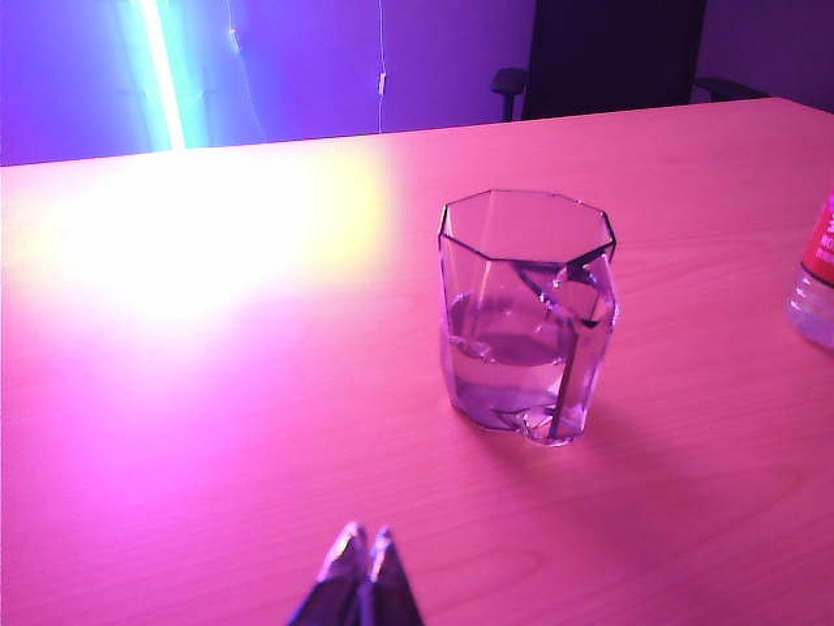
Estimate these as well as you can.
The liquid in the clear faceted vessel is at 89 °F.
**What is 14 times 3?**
14 times 3 is 42.

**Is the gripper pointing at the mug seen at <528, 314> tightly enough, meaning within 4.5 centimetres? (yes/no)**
no

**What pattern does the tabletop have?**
The tabletop has a wood-grain pattern.

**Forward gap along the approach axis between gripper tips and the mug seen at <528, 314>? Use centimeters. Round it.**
Looks like 15 centimetres.

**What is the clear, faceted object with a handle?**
A transparent mug.

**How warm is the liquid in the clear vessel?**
The liquid is at 89 °F.

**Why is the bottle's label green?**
It isn't green; it's red.

